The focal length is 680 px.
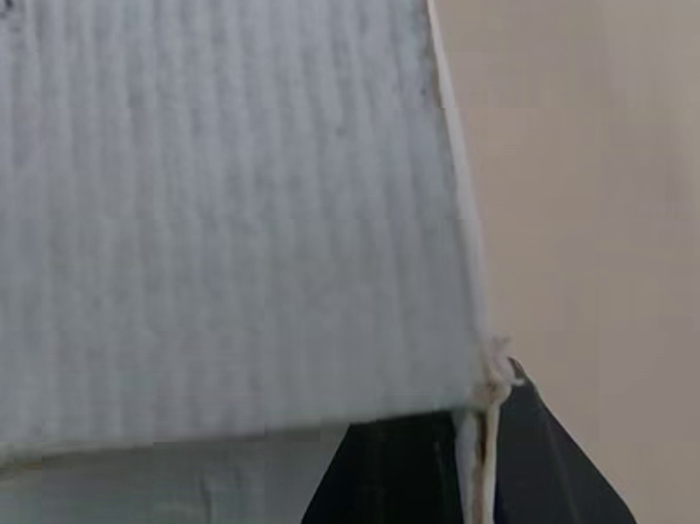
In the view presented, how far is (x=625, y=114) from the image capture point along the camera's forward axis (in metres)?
0.17

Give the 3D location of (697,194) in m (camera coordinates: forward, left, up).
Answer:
(0.162, -0.084, 0.016)

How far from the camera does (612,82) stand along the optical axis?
17.7 cm

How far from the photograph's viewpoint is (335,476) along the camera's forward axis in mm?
68

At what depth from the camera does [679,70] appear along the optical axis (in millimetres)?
178

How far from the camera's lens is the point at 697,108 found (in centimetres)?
17.3

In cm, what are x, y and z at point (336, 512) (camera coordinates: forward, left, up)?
(6.5, 0.1, -2.4)

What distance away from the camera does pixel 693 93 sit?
17.5 cm

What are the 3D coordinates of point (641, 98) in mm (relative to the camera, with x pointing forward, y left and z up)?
(175, -75, 42)

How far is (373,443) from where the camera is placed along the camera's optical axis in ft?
0.23

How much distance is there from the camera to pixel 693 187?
16.3cm

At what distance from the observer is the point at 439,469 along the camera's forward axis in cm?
6.5
